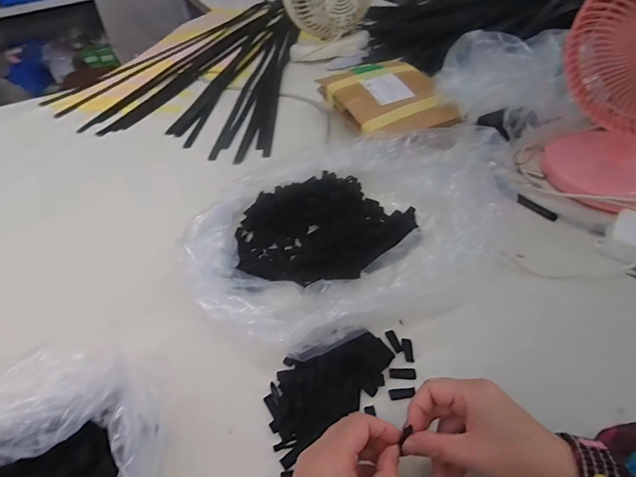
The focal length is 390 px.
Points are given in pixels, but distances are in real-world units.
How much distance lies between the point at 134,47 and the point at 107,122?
6.515 ft

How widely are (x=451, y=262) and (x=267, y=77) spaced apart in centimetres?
68.9

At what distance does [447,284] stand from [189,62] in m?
0.914

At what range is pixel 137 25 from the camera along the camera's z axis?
2.281 meters

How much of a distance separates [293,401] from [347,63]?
0.880 metres

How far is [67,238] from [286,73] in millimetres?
611

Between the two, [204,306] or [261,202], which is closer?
[204,306]

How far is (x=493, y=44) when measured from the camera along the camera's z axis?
60.4cm

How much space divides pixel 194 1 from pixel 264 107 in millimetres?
1338

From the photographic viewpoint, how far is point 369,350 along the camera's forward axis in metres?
0.408

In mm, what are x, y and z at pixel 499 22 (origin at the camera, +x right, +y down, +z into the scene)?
(467, -557, 1002)

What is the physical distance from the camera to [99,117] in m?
0.845

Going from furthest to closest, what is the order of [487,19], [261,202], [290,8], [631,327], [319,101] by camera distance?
1. [487,19]
2. [290,8]
3. [319,101]
4. [261,202]
5. [631,327]

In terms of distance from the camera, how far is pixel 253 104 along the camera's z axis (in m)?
0.836

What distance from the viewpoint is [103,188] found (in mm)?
662

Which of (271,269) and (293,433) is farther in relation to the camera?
(271,269)

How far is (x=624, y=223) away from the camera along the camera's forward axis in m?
0.504

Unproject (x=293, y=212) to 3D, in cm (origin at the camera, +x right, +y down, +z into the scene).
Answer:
(-3.6, -3.8, 55.6)

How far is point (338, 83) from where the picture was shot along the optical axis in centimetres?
73.4

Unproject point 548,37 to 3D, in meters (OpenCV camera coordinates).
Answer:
(0.479, -0.418, 0.808)

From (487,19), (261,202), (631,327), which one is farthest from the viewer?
(487,19)

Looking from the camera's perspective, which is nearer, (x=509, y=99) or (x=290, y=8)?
(x=509, y=99)

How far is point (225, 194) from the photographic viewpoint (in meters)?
0.558
